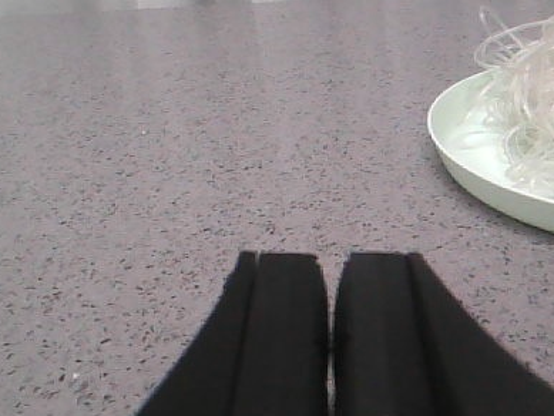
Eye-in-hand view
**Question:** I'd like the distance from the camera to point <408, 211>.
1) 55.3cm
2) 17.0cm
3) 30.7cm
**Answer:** 3) 30.7cm

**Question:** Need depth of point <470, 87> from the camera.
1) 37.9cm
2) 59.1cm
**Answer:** 1) 37.9cm

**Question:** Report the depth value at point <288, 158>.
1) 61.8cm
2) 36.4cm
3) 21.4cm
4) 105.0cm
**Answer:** 2) 36.4cm

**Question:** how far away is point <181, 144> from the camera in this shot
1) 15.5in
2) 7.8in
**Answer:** 1) 15.5in

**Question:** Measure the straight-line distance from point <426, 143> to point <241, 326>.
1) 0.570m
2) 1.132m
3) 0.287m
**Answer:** 3) 0.287m

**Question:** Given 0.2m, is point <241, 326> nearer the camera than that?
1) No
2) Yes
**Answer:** 2) Yes

